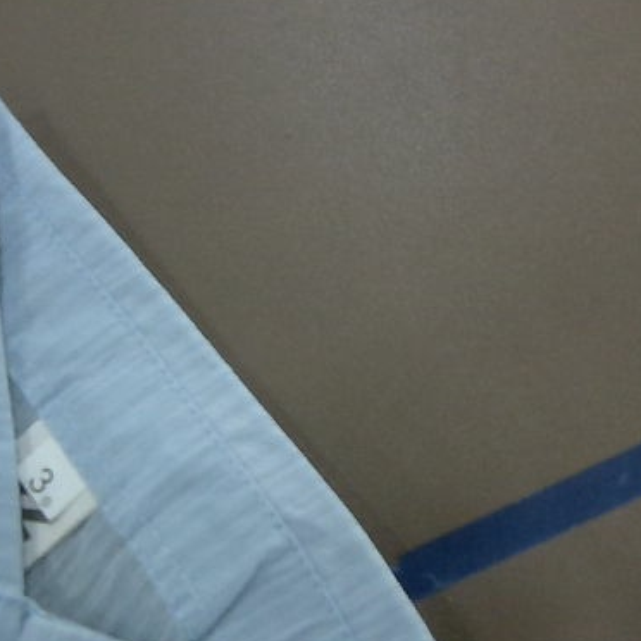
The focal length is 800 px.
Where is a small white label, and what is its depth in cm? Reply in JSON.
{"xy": [54, 497], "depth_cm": 17.6}
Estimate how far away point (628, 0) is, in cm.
20.4
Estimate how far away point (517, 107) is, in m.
0.20
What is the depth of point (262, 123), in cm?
20.4
